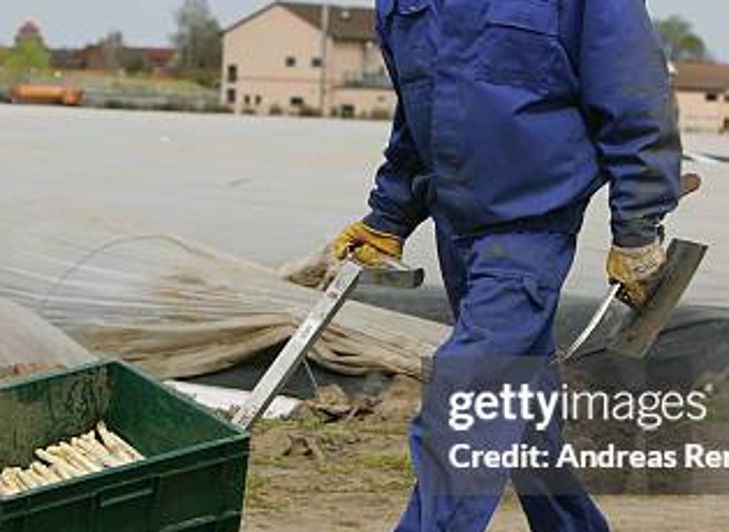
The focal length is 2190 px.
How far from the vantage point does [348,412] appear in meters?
9.90

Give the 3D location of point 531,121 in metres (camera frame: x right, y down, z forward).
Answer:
(0.38, -0.33, 5.07)

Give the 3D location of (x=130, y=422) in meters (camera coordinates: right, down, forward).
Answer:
(-0.60, 0.40, 5.63)

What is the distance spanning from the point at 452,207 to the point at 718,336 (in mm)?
5213

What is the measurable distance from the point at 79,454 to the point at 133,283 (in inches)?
215

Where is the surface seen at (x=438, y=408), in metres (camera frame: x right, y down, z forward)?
(0.17, 0.32, 4.97)

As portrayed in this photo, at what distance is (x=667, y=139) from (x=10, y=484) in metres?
1.76

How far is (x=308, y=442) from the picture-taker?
8.85 metres

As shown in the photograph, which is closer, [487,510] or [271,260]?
[487,510]

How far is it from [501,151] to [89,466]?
1.28 meters

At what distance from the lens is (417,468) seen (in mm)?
5010

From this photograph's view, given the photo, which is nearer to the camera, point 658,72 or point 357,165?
point 658,72

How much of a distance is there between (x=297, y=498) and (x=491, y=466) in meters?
2.81

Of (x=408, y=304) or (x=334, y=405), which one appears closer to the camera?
(x=334, y=405)

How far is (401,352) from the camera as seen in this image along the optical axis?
1055cm

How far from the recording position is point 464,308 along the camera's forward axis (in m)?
5.12

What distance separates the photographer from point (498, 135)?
199 inches

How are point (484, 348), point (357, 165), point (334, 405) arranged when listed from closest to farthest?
1. point (484, 348)
2. point (334, 405)
3. point (357, 165)

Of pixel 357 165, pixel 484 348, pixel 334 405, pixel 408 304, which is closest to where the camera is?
pixel 484 348

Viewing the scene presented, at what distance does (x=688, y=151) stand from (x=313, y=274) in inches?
564

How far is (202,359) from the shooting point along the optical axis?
10.6 metres

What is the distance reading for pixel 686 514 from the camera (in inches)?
315

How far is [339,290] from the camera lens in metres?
5.42
